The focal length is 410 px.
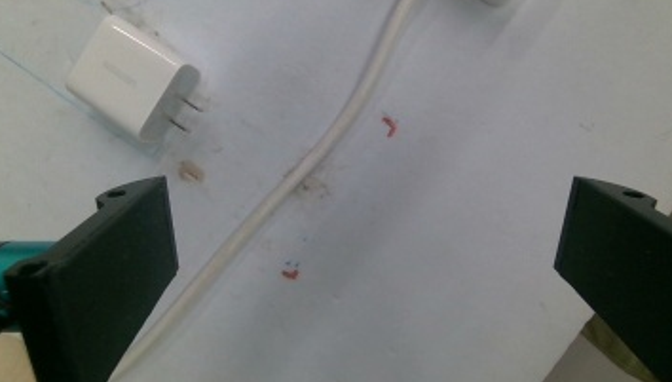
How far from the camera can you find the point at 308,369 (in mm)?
229

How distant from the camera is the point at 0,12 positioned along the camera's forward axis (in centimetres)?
23.5

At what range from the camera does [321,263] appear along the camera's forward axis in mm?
226

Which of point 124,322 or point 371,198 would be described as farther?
point 371,198

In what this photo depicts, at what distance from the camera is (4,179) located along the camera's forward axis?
23.7 centimetres

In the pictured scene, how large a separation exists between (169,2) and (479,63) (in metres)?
0.174

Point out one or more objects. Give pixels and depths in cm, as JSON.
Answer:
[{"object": "white charger", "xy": [133, 90], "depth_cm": 20.2}]

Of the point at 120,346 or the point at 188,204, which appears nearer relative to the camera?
the point at 120,346

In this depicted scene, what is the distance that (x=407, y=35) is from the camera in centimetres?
22.0

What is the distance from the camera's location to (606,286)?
0.087 meters

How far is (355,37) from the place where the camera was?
0.222 metres

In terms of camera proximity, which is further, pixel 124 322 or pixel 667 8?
pixel 667 8

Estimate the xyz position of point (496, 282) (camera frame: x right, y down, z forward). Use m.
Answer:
(0.086, 0.049, 0.221)

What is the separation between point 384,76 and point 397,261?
100mm

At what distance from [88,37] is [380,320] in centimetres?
23.0

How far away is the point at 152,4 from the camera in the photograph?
0.750 feet

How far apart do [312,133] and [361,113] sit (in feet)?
0.095

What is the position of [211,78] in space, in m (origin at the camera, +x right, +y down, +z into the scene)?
(-0.069, -0.062, 0.228)
